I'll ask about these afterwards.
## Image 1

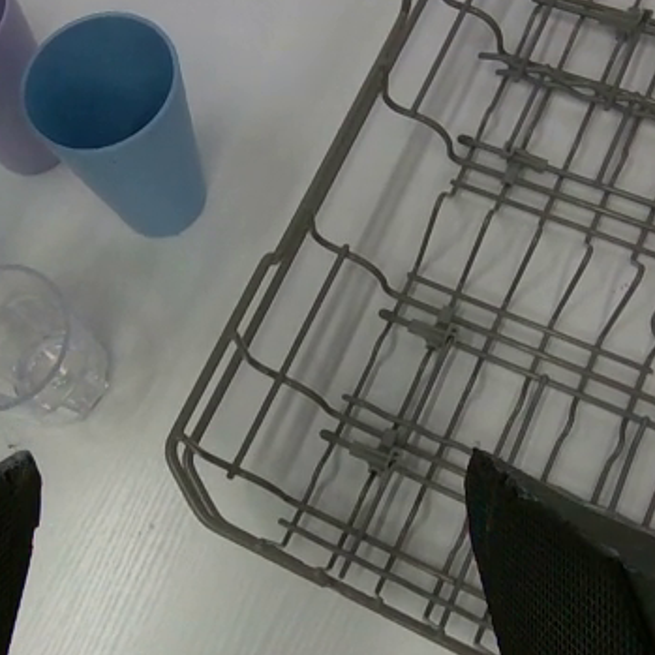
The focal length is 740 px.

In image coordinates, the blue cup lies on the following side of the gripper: left.
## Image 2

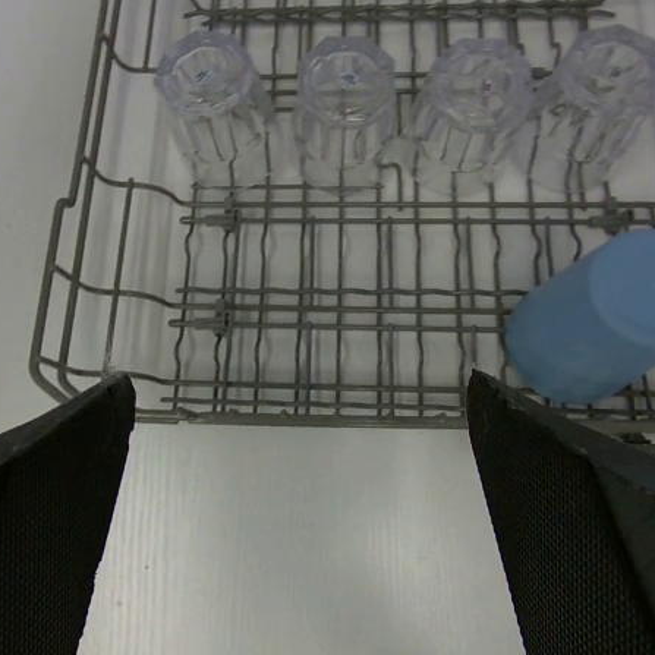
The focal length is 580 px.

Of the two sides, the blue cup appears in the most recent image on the right.
